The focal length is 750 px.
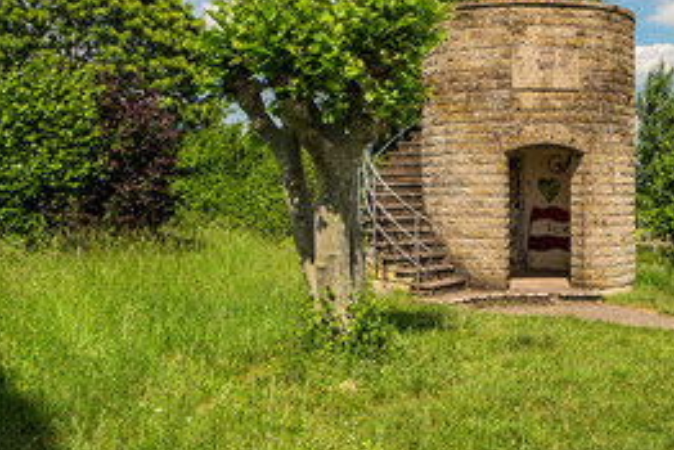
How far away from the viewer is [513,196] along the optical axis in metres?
16.3

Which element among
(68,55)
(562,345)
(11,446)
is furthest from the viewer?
(68,55)

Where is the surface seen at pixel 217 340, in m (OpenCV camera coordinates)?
(-1.11, 1.10, 7.93)

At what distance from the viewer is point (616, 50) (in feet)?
42.4

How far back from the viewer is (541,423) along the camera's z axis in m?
6.23

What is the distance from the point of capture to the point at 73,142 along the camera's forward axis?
12.9 meters

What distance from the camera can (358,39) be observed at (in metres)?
7.77

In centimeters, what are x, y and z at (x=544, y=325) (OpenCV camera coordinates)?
(281, 135, 1000)

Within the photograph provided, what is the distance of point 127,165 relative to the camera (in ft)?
45.0

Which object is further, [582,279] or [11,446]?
[582,279]

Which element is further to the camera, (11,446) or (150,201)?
(150,201)

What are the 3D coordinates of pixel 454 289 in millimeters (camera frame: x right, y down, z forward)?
(2079, 1101, 13130)

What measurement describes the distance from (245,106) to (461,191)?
20.3ft

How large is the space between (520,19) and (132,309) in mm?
8101

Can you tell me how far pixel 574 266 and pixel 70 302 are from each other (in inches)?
333

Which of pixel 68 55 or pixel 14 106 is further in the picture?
pixel 68 55

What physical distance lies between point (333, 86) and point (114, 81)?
7.93 meters

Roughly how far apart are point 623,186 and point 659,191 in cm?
356

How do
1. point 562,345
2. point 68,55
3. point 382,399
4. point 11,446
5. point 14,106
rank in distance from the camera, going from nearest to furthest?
1. point 11,446
2. point 382,399
3. point 562,345
4. point 14,106
5. point 68,55

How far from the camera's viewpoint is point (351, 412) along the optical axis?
643cm

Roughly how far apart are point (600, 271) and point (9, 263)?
920cm

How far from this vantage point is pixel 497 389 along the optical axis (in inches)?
275

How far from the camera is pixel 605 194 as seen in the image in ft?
42.5
